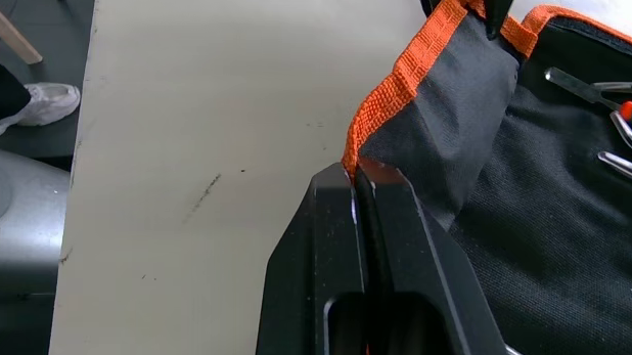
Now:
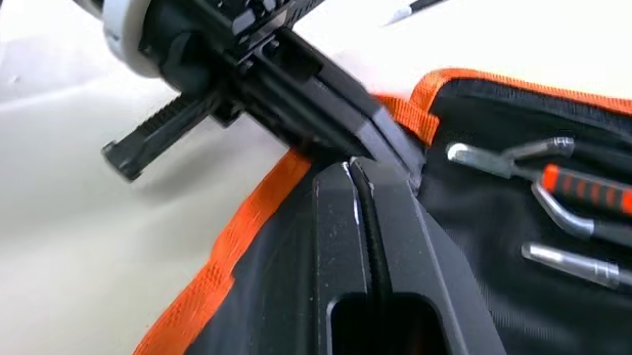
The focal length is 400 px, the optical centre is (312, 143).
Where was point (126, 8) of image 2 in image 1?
out of view
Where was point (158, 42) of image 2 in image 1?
out of view
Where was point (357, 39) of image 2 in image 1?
out of view
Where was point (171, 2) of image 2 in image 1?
out of view
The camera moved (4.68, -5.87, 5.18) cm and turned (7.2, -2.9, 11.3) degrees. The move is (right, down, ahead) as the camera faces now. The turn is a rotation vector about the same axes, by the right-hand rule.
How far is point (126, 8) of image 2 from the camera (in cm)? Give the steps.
Same point in image 1: out of view, so can't triangulate
Depth ≈ 11.7 cm
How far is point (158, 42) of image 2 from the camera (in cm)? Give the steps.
Same point in image 1: out of view, so can't triangulate
Depth ≈ 12.6 cm
